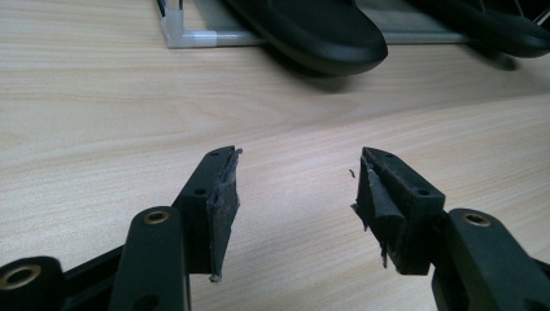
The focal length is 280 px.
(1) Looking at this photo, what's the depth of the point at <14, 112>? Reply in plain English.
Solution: Estimated at 13.9 cm.
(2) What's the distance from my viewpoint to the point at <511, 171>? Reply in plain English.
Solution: 20.5 cm from the camera.
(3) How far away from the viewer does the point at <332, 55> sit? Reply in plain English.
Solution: 18.3 cm.
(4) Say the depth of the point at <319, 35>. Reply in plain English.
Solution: I'd estimate 18.5 cm.
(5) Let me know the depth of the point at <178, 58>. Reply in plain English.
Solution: The point at <178, 58> sits about 19.6 cm away.
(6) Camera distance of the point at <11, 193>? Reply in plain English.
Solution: Its depth is about 11.5 cm.
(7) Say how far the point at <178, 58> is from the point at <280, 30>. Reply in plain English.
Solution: That's roughly 7.4 cm.
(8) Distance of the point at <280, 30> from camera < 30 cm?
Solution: yes
